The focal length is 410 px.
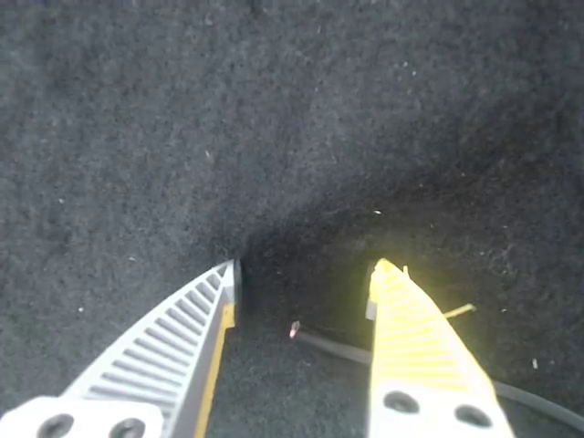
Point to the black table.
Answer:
(275, 109)

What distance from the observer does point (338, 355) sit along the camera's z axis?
4.93 inches

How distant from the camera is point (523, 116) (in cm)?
10.9

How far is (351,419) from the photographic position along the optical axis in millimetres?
129

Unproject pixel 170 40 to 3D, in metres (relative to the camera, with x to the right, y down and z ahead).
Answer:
(-0.028, -0.044, 0.107)

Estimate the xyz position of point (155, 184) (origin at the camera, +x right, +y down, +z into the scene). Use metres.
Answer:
(-0.035, -0.008, 0.115)

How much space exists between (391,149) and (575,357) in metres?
0.08

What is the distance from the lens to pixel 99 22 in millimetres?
107

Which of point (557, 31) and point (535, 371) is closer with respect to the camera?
point (557, 31)

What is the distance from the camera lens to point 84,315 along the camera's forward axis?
0.12 meters

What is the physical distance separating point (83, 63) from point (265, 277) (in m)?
0.07

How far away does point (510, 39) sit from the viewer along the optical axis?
0.344 feet

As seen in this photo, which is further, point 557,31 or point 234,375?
point 234,375

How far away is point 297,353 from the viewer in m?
0.12

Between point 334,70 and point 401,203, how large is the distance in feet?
0.13

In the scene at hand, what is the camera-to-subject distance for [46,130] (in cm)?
11.3

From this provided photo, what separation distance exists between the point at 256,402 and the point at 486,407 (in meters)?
0.08

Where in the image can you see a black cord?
[333,349]
